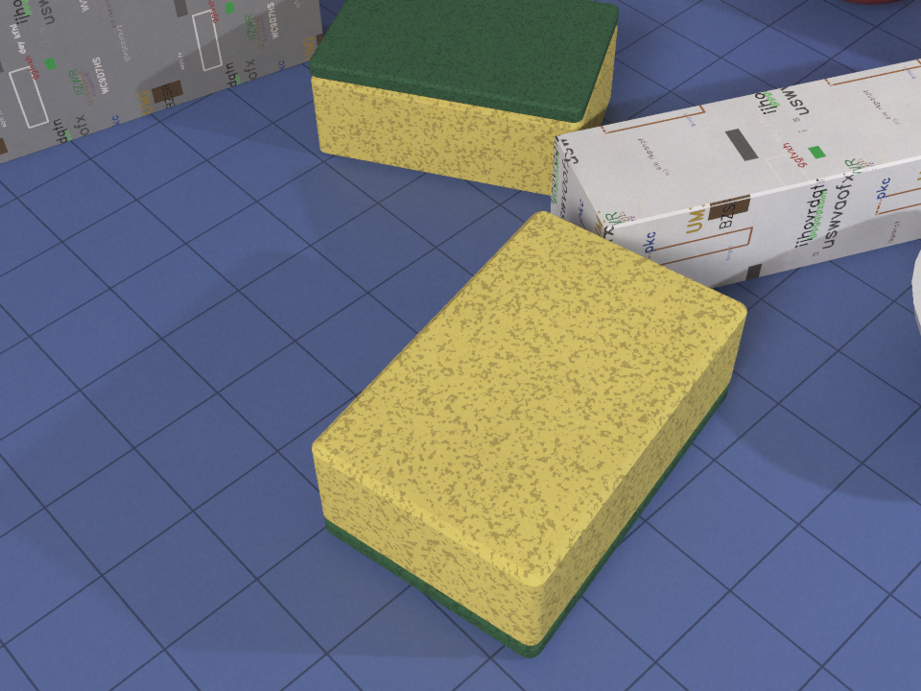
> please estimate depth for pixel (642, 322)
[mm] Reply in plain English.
Measured from the camera, pixel (642, 322) is 332 millimetres away.
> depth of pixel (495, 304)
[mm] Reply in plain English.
Relative to the camera, pixel (495, 304) sits at a depth of 337 millimetres.
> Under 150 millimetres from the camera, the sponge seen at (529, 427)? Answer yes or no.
no
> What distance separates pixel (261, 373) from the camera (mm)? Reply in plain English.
Along the camera's viewing axis, pixel (261, 373) is 373 millimetres out.
